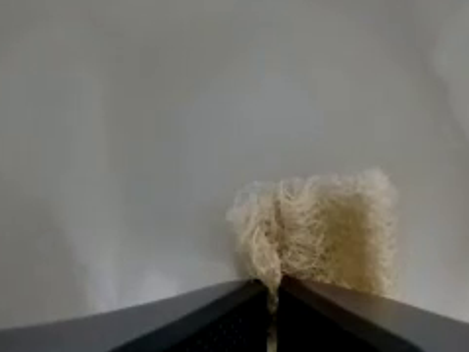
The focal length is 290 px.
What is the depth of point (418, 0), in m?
0.12
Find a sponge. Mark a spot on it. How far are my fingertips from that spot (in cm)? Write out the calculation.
Where the fingertips would meet: at (258, 274), depth ~ 10.7 cm
Sponge: at (330, 227), depth ~ 11.0 cm
Forward = object depth - fingertip depth = 11.0 - 10.7 = 0.3 cm
Right of the fingertips ~ 2.8 cm
Down from the fingertips ~ -1.8 cm
Distance = sqrt(forward**2 + right**2 + down**2) = sqrt(0.3**2 + 2.8**2 + (-1.8)**2) = 3.3 cm
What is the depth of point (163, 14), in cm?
10.8
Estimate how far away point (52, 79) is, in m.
0.10
